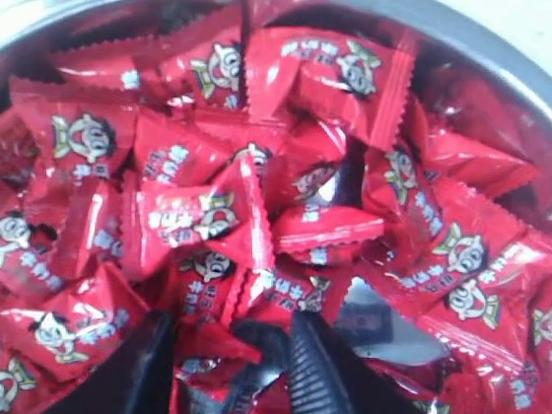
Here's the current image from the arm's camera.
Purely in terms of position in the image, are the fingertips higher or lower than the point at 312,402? In the image, the fingertips appear higher than the point at 312,402.
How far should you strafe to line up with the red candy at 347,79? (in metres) Around 0.03 m to the right.
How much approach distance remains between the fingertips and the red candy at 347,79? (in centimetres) Something like 2 cm.
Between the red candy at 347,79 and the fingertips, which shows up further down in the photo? In the photo, the fingertips appear further down.
